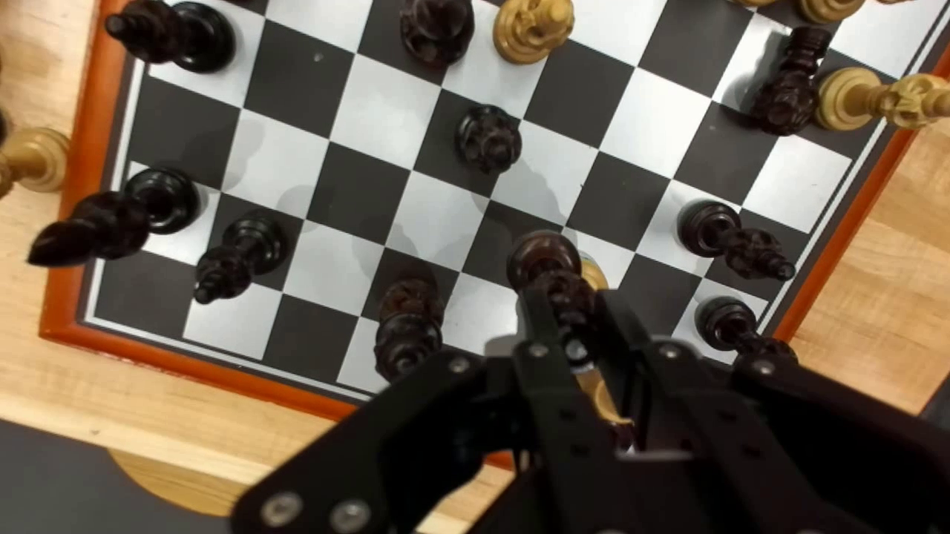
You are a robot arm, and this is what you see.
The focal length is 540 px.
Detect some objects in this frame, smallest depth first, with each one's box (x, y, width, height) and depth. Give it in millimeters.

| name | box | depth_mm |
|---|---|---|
| light wooden chess piece | [493, 0, 81, 64] | 193 |
| light wooden chess piece | [816, 67, 134, 64] | 238 |
| light wooden chess piece | [0, 128, 69, 70] | 245 |
| chessboard | [41, 0, 909, 417] | 252 |

